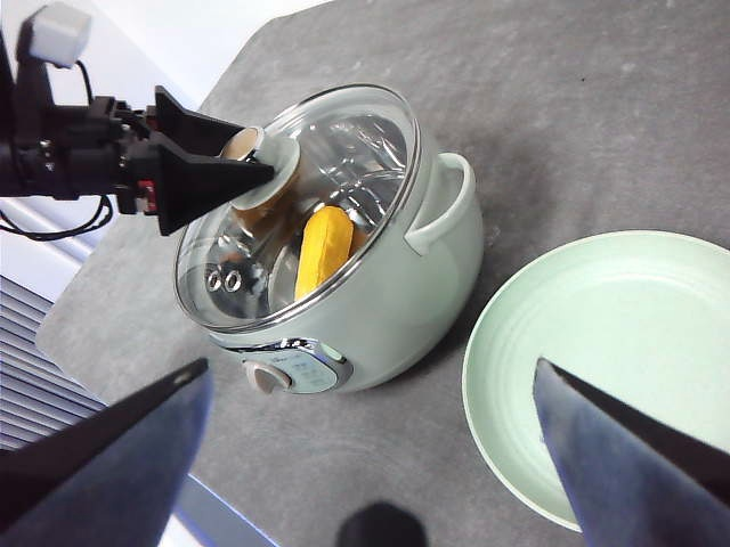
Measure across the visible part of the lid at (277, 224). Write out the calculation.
Physical span ≈ 23.6 cm
Edge pixels: (204, 325), (377, 87)
Span in the image = √((377 − 204)² + (325 − 87)²) = 294 px
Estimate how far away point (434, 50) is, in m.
0.680
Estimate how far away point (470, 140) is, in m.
0.544
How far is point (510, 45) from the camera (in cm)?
59.5
